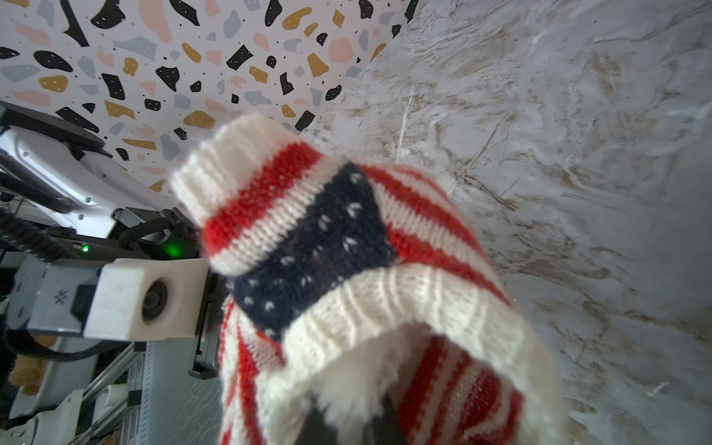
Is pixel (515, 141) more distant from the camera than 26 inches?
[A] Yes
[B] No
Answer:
B
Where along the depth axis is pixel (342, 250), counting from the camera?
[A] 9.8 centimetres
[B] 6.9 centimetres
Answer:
B
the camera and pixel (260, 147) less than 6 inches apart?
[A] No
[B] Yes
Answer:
B
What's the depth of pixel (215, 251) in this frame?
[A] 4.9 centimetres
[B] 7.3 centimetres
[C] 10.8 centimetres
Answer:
B
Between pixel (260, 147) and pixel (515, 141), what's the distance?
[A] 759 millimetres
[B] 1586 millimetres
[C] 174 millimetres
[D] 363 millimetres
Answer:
D
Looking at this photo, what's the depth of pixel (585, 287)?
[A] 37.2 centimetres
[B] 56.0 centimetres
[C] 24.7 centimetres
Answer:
C
